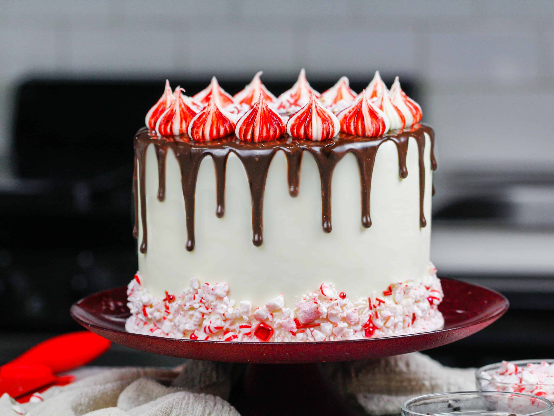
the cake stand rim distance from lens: 62.4 cm
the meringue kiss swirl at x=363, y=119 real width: 3.2 cm
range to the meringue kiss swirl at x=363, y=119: 66.2 cm
